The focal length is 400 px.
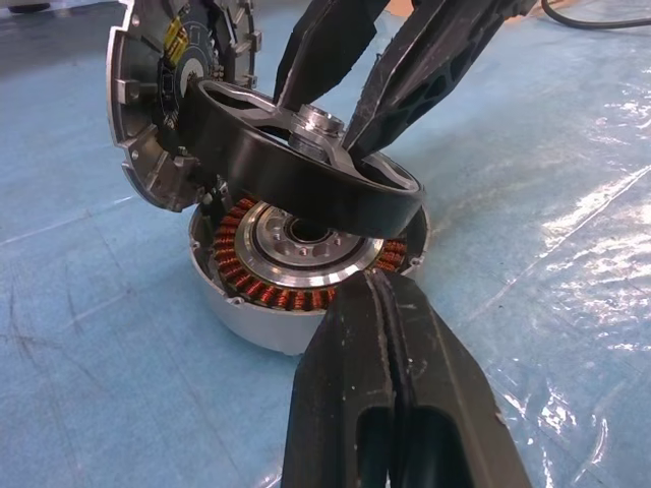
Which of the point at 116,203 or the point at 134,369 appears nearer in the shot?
the point at 134,369

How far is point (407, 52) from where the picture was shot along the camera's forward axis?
0.363 feet

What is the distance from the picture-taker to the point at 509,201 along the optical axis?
216 mm

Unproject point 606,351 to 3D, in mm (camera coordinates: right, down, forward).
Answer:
(107, 40, 152)

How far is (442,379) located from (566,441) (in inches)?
3.90

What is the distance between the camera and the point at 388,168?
0.14m

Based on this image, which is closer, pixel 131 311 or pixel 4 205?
pixel 131 311

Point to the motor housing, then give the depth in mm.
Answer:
(254, 324), 135 mm

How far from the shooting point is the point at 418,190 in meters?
0.12

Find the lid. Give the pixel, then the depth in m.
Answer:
(153, 121), 0.122 m

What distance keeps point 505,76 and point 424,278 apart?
0.787ft

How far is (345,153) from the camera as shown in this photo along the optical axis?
0.12m

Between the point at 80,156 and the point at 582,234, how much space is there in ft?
0.99

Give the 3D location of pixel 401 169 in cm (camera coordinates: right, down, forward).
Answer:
(2.6, -2.7, 14.3)

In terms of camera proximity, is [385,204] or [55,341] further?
[55,341]

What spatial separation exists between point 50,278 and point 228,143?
140 mm

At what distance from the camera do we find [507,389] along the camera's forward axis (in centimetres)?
14.1

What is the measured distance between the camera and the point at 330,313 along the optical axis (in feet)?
0.27

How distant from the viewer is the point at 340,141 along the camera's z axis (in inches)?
4.91
